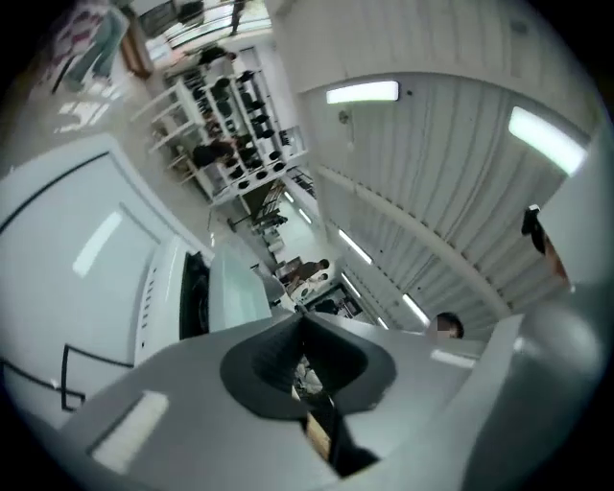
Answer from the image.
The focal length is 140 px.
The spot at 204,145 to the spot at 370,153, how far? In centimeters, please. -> That's roughly 262 centimeters.
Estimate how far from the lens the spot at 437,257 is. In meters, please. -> The spot at 437,257 sits about 1.82 meters away.
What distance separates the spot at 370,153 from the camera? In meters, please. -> The camera is 2.13 meters from the spot at 370,153.
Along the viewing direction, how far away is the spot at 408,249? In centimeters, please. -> 242 centimeters or so.
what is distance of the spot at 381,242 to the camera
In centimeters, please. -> Close to 317 centimeters.
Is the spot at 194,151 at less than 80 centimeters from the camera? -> No.
